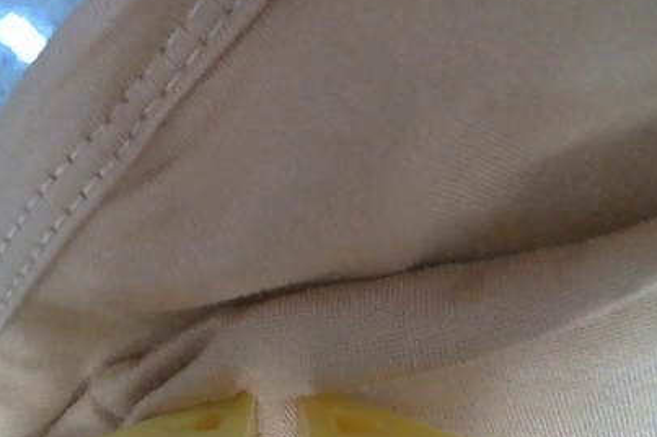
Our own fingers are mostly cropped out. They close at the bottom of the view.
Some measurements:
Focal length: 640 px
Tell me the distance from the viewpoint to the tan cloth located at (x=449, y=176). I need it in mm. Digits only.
71

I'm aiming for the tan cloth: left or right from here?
right

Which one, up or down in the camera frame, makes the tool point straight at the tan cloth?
up

